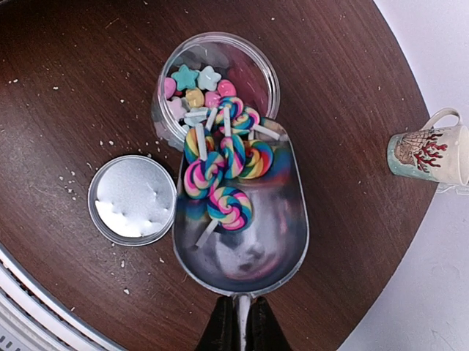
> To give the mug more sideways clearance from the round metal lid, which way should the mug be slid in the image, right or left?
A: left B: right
B
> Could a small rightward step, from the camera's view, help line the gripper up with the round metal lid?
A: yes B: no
B
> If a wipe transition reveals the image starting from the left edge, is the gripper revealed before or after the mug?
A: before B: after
A
